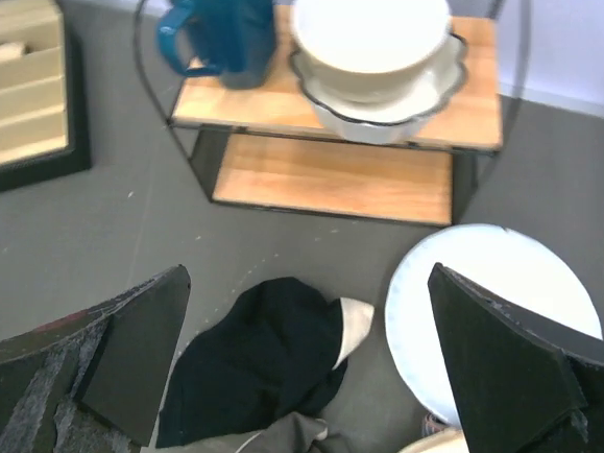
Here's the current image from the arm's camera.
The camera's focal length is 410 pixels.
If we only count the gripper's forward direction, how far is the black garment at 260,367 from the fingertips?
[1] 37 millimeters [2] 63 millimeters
[2] 63 millimeters

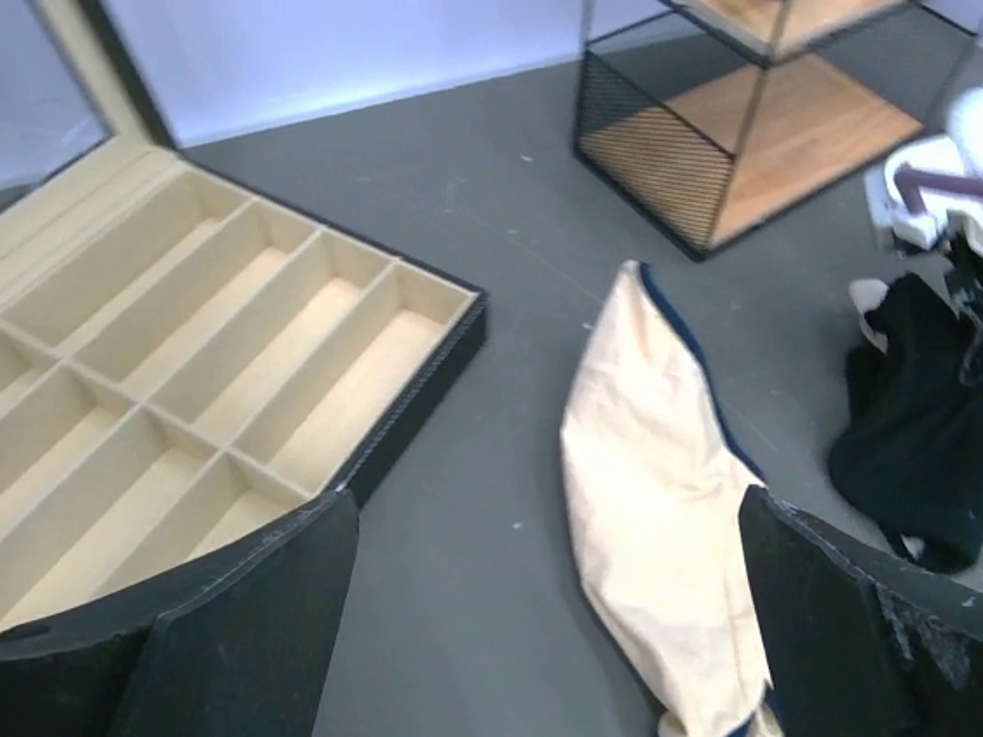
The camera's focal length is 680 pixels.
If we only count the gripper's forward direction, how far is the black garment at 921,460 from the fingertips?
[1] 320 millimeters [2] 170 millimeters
[2] 170 millimeters

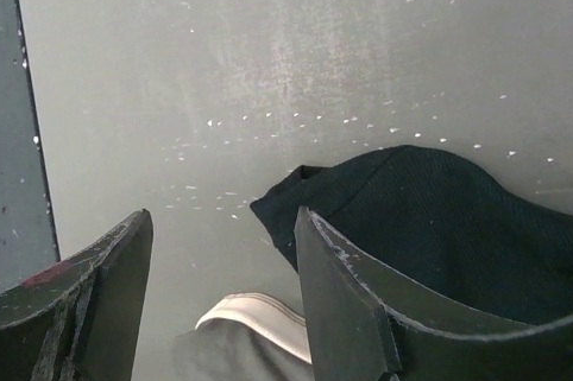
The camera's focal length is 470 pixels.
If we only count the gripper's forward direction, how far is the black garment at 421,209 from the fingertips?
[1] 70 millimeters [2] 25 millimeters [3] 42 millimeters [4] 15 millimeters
[3] 42 millimeters

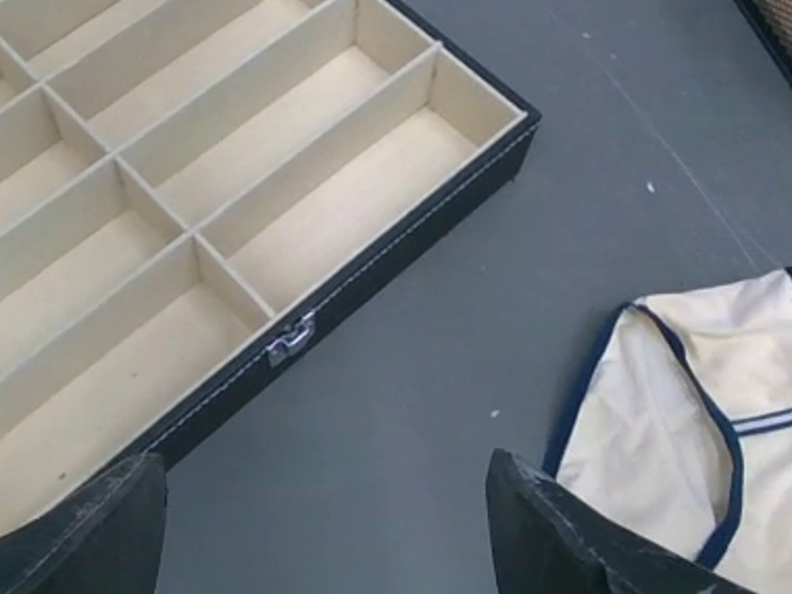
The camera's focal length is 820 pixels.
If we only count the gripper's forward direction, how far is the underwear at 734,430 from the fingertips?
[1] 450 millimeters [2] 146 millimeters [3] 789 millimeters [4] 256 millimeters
[2] 146 millimeters

